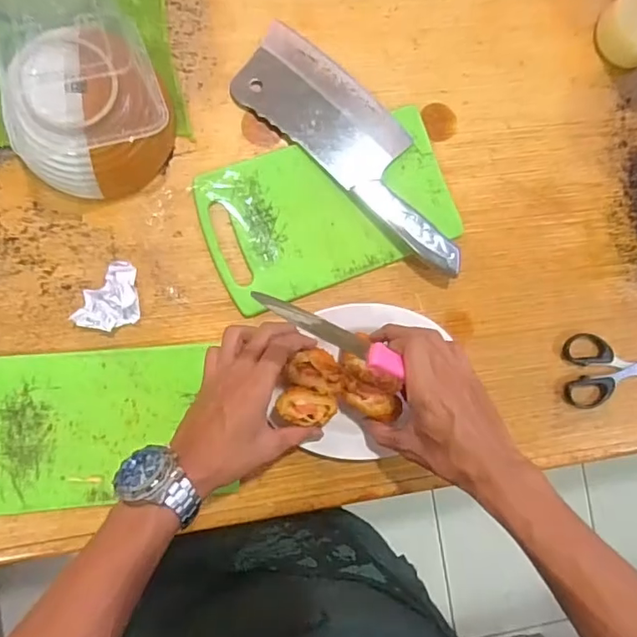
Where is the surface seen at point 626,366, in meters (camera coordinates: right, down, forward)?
(0.318, 0.050, 0.547)

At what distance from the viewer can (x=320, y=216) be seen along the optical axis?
0.504m

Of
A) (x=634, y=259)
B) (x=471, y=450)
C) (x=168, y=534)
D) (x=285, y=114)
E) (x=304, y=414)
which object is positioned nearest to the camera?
(x=168, y=534)

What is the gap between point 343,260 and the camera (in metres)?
0.505

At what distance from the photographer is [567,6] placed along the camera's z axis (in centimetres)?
55.0

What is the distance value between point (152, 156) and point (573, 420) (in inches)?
18.97

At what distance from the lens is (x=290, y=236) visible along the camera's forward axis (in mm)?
500

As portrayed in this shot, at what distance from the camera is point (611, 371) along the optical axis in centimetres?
54.1

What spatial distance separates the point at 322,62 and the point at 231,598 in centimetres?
48.8

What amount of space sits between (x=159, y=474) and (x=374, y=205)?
1.001 ft

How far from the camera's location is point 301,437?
450 millimetres

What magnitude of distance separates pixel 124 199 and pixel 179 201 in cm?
4.9

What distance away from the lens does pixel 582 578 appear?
35.2 centimetres

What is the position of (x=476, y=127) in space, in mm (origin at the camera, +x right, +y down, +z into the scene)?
(160, -193, 535)

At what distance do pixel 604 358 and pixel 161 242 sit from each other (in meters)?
0.454

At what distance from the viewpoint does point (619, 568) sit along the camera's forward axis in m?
0.356

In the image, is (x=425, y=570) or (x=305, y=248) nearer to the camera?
(x=305, y=248)

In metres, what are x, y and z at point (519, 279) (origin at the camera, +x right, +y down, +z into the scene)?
(0.203, -0.039, 0.535)

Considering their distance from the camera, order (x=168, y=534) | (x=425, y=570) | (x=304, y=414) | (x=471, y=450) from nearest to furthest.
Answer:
(x=168, y=534) < (x=471, y=450) < (x=304, y=414) < (x=425, y=570)

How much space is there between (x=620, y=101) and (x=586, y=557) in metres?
0.456

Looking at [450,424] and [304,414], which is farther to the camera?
[304,414]

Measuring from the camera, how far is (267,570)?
0.478 m
